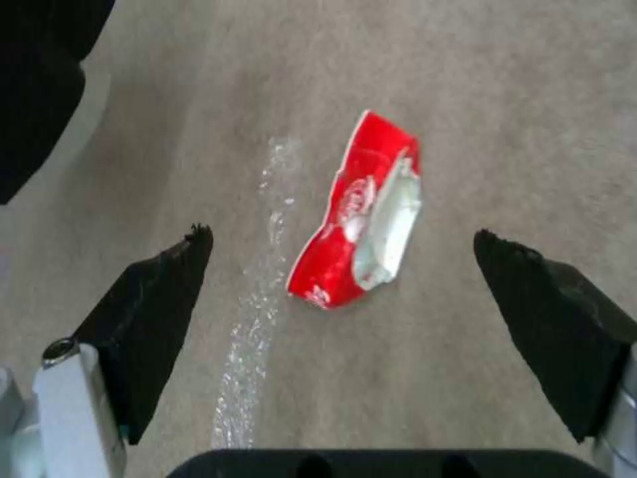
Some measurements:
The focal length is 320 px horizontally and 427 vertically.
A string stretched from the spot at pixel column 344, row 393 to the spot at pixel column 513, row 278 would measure twenty-three centimetres.
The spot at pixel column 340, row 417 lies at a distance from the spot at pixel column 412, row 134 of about twenty-three centimetres.
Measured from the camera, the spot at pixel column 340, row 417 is thirty centimetres away.
